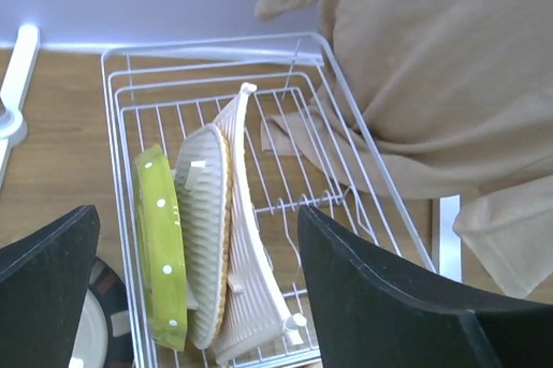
* **the lime dotted plate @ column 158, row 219 lateral side relative to the gripper:** Left.
* **end effector approach offset of the lime dotted plate:** 10cm.
